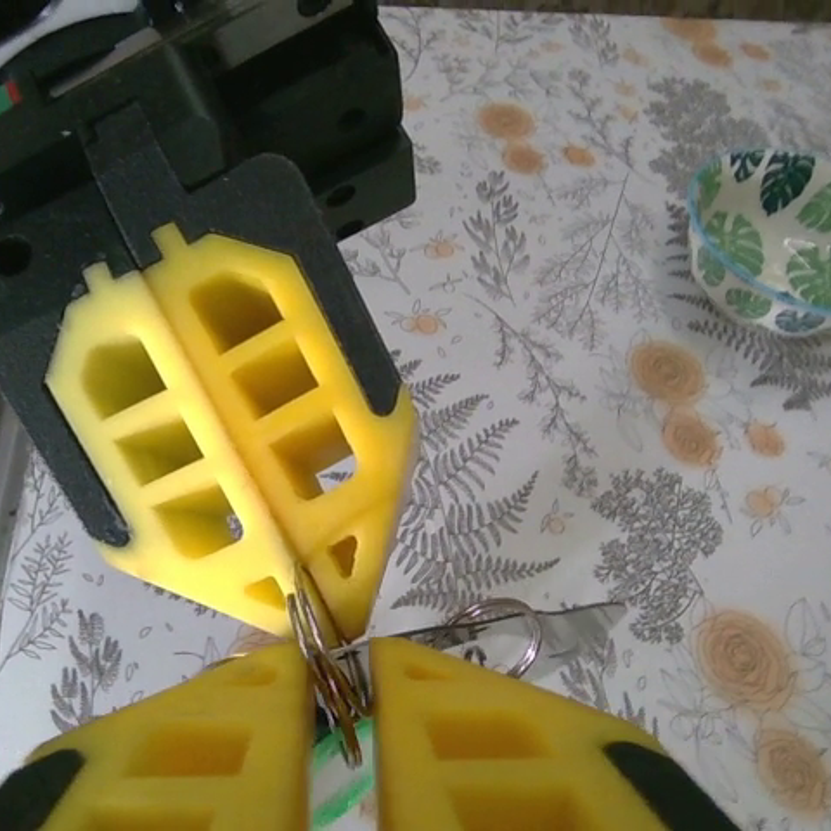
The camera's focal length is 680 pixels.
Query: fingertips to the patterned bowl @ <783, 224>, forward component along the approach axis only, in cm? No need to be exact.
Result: About 33 cm
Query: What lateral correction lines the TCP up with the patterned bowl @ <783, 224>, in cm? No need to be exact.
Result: 26 cm right
